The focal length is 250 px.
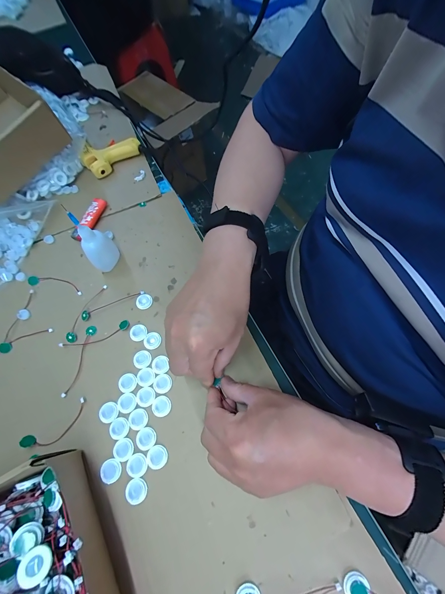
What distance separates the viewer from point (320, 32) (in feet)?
0.80

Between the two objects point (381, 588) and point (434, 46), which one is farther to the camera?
point (381, 588)

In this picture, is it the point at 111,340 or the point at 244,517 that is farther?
the point at 111,340

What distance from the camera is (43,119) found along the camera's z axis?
379mm

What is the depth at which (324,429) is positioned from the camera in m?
0.22

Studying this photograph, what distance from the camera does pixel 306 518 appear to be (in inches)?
9.85

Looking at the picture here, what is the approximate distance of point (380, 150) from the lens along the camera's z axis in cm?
22.3

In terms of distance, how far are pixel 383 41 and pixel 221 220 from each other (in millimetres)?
200

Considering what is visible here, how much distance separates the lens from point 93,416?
303mm

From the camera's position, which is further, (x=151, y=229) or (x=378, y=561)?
(x=151, y=229)

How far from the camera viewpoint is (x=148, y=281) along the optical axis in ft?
1.23

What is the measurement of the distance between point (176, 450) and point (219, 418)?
0.279ft

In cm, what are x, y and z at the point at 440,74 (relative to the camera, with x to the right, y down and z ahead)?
(15.4, -15.7, 17.6)

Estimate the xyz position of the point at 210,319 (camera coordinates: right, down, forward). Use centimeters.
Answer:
(-1.2, 2.2, 24.3)

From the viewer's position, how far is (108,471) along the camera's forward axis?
0.905ft

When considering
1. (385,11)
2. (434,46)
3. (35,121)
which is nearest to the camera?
(434,46)

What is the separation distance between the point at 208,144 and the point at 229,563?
1.59 meters

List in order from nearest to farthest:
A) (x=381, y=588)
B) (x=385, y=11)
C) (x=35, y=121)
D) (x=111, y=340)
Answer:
(x=385, y=11) → (x=381, y=588) → (x=111, y=340) → (x=35, y=121)

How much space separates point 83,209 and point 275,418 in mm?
451

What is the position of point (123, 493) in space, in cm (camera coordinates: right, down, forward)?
(-10.7, 21.1, 26.8)

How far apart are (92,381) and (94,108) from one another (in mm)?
590

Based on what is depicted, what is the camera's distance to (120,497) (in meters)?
0.27

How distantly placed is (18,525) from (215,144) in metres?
1.67
